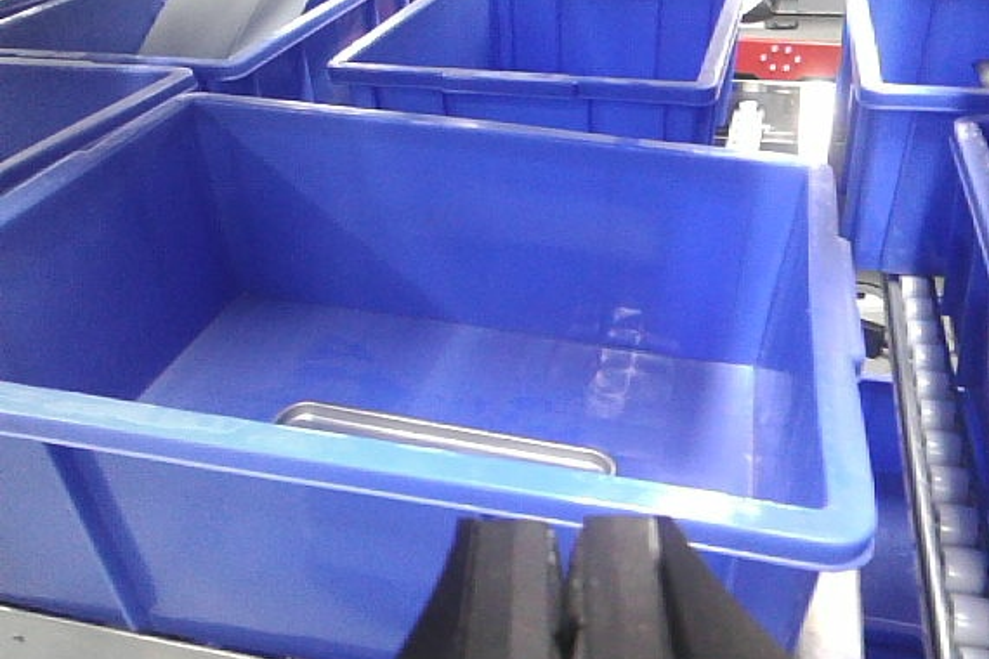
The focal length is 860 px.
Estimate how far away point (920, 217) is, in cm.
73.2
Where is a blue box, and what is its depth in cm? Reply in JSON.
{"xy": [583, 45], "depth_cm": 112.6}
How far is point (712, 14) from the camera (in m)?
1.076
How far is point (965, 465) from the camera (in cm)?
58.6
